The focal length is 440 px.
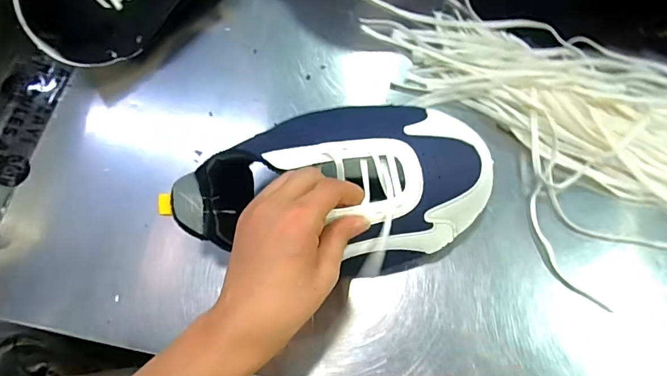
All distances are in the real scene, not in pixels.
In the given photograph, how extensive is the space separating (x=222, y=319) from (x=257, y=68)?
0.31 m

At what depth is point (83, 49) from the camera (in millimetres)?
466

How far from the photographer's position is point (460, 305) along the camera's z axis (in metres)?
0.38

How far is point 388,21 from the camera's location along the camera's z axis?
492mm

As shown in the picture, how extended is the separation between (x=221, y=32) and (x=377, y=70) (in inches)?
7.40

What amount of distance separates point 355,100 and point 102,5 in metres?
0.30

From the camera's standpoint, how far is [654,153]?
393 millimetres

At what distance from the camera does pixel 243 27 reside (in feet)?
1.68

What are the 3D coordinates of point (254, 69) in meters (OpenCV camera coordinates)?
(-0.088, -0.132, 0.490)

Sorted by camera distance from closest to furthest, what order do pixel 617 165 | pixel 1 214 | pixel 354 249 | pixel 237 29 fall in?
1. pixel 354 249
2. pixel 617 165
3. pixel 1 214
4. pixel 237 29

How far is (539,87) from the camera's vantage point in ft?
1.38

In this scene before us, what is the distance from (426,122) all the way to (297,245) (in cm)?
17.2

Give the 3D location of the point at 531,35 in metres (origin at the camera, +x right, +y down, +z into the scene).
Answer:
(0.207, -0.160, 0.462)

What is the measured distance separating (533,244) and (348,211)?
0.587ft

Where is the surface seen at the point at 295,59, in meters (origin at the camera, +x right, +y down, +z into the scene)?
(-0.042, -0.143, 0.488)

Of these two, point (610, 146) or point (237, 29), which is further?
point (237, 29)

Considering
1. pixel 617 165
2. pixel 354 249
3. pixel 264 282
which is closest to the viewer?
pixel 264 282

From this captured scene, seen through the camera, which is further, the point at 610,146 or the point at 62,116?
the point at 62,116

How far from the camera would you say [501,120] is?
428mm

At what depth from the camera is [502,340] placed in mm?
368

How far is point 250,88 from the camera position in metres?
0.48

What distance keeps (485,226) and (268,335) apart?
23.1 cm

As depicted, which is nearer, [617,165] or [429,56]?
[617,165]
